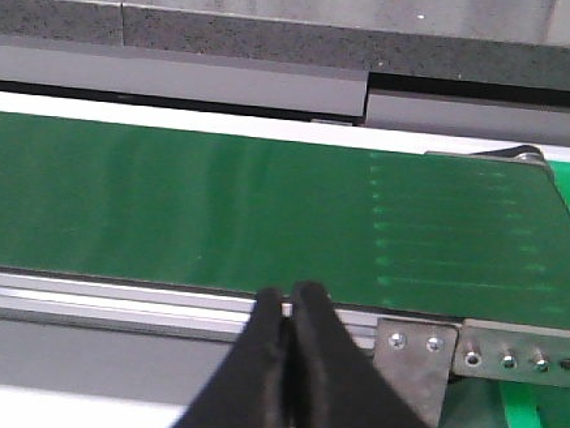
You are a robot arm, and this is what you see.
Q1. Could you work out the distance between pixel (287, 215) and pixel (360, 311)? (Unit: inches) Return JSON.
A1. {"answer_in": 3.0}

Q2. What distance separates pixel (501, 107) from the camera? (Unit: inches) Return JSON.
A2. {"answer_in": 22.9}

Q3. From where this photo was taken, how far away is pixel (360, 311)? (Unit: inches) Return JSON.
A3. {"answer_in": 11.1}

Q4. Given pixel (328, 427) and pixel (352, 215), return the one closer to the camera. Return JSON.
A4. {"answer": "pixel (328, 427)"}

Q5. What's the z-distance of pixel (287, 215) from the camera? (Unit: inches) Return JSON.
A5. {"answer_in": 13.2}

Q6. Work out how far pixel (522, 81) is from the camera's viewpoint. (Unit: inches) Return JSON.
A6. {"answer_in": 21.6}

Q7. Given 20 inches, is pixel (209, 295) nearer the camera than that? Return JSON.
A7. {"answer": true}

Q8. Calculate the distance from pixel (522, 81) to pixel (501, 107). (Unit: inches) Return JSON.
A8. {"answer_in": 1.5}

